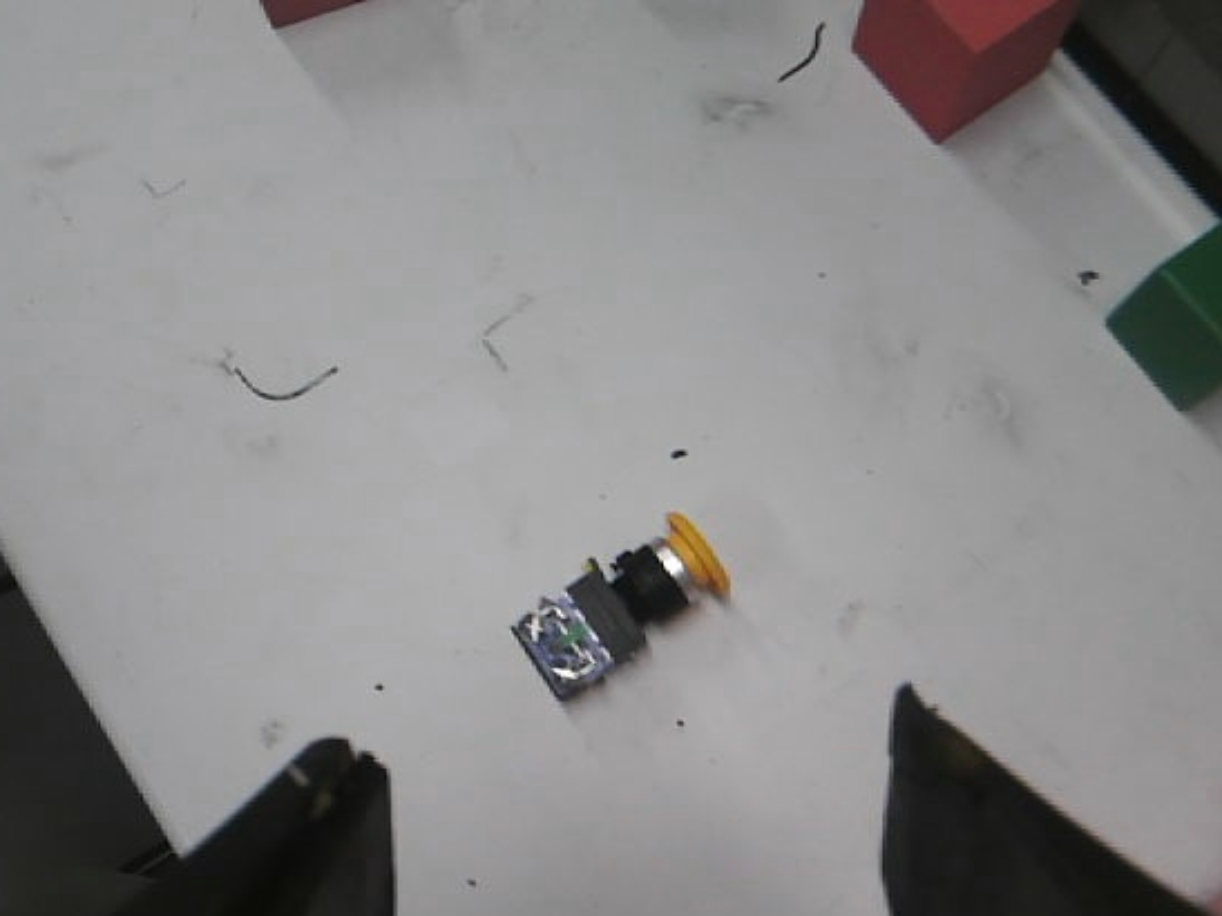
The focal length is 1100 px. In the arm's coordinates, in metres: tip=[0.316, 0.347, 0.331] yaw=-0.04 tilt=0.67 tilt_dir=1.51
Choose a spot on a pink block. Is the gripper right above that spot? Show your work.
Pink block: at (946, 56)
Where the gripper would land: (625, 846)
Gap right in the picture ≈ 0.130 m
Gap up in the picture ≈ 0.287 m
Picture right, in the arm's axes = (cos(yaw), sin(yaw)) = (cos(-0.04), sin(-0.04)) = (0.999, -0.040)
Picture up, in the arm's axes = (-sin(yaw), cos(yaw)) = (0.040, 0.999)
Move = gap right × picture right + gap up × picture up = 0.130 × (0.999, -0.040) + 0.287 × (0.040, 0.999) = (0.141, 0.282) m
Goal = tip + move = (0.316, 0.347) + (0.141, 0.282) = (0.457, 0.629) m
Length of the move = √(0.141² + 0.282²) = 0.315 m
Lined up (within 0.02 m)? 0.315 ≥ 0.02, so no
